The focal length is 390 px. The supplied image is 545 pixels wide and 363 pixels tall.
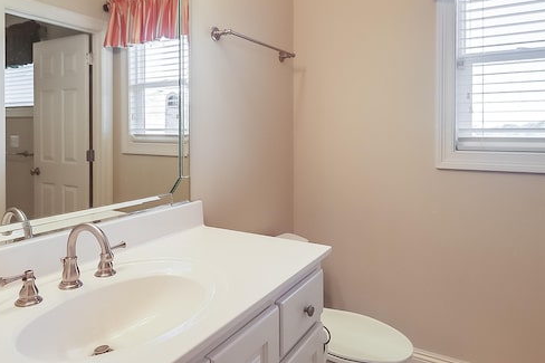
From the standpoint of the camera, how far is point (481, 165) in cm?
169

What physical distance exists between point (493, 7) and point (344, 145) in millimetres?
866

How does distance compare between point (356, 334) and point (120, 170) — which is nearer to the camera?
point (120, 170)

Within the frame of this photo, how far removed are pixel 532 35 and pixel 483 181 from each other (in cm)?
63

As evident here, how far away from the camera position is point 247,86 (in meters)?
1.71

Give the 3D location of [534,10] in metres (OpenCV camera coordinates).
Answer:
(1.07, -0.70, 1.58)

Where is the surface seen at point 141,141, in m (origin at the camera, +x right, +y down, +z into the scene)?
(-0.46, -0.14, 1.33)

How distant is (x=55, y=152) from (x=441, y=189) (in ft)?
5.09

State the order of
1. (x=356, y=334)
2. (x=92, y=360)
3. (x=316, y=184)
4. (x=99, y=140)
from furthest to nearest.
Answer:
(x=316, y=184) > (x=356, y=334) > (x=99, y=140) > (x=92, y=360)

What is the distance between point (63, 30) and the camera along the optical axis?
40.0 inches

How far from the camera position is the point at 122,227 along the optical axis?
116 centimetres

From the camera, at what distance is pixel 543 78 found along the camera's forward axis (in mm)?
1589

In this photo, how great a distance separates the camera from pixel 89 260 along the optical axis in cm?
105

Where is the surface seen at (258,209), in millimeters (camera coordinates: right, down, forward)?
(-68, 131, 1843)

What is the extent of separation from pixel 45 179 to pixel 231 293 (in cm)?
57

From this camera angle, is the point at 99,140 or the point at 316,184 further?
the point at 316,184

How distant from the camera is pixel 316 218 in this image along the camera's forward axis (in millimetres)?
2093

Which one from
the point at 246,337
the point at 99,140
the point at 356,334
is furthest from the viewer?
the point at 356,334

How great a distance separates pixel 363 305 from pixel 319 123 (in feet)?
3.14

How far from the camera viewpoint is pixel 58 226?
40.1 inches

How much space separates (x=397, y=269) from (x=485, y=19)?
1195mm

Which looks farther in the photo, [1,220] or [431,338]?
[431,338]

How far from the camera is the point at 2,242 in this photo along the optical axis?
0.90m
